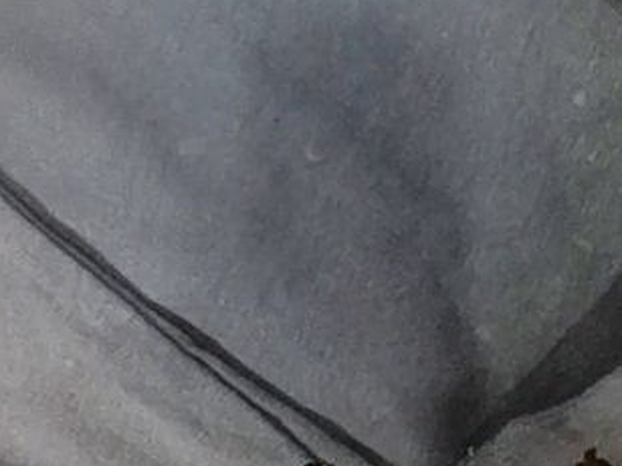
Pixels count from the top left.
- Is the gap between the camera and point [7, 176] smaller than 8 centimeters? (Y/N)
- N.
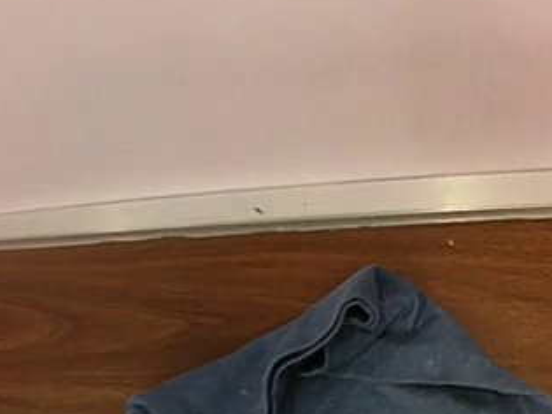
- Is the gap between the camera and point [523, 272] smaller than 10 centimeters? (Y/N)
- N.
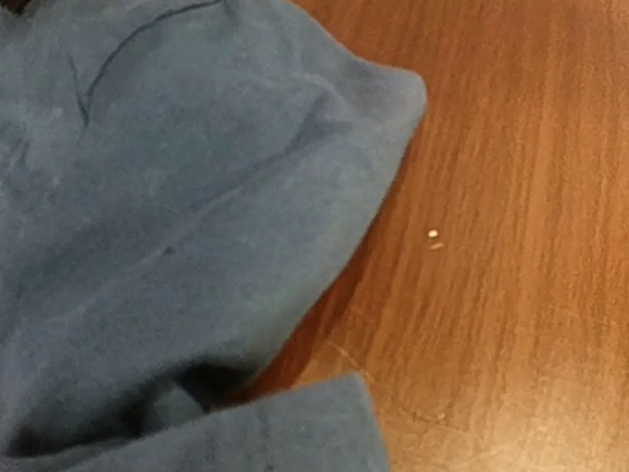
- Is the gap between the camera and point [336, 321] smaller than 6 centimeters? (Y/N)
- N.
